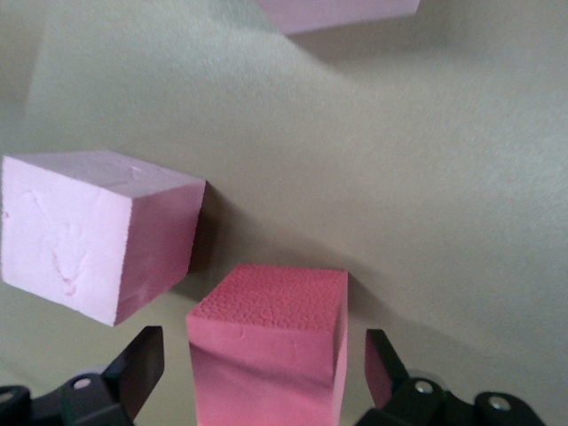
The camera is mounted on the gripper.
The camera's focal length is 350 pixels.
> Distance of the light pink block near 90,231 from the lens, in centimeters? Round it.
14 cm
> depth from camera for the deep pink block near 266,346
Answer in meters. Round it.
0.13 m
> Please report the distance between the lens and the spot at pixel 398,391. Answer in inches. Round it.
4 in
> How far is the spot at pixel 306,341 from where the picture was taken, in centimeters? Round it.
13 cm
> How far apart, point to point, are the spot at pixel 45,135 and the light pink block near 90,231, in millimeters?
109 mm
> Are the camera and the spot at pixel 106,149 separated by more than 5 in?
yes
